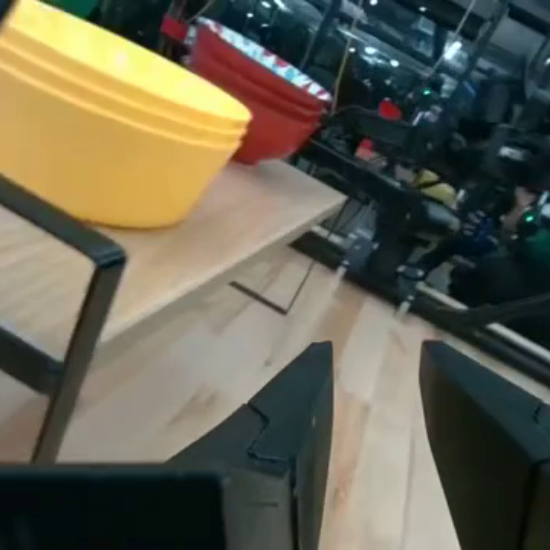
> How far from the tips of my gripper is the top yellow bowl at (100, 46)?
Distance from the fingertips to the top yellow bowl at (100, 46): 21.9 cm.
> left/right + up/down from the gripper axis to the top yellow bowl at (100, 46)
The in-plane displacement from the gripper axis to the top yellow bowl at (100, 46) amounts to 12.4 cm to the left and 8.0 cm up.
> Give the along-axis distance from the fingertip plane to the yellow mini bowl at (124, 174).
Along the gripper's pointing direction, the yellow mini bowl at (124, 174) lies ahead of the fingertips by 8.2 cm.
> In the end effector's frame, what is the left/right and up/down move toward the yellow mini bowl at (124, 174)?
Getting the TCP in line with the yellow mini bowl at (124, 174) takes 8.6 cm to the left and 3.0 cm up.
